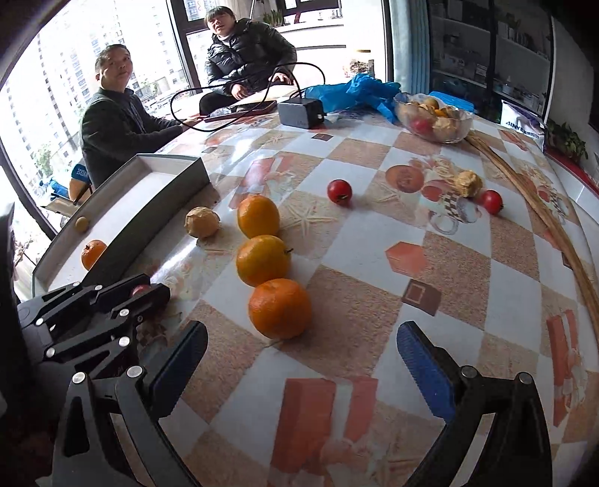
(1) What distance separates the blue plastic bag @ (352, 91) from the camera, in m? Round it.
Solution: 0.31 m
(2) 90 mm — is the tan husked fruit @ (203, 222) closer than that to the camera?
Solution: No
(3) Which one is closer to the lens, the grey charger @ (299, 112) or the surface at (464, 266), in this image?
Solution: The surface at (464, 266)
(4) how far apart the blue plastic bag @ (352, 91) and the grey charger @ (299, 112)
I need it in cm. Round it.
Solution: 11 cm
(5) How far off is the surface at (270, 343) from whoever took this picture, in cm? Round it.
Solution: 13 cm
